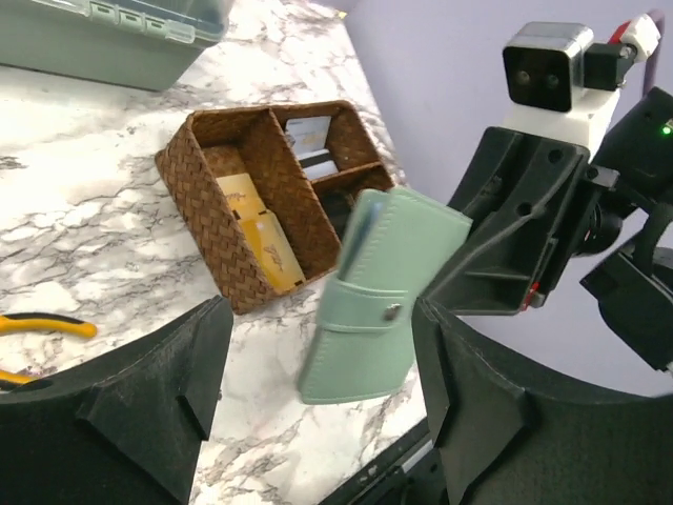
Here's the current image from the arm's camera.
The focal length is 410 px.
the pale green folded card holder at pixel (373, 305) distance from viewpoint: 0.180m.
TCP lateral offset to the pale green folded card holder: Right: 0.021m.
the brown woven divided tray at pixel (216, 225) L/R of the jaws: Left.
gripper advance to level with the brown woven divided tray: 0.188m.
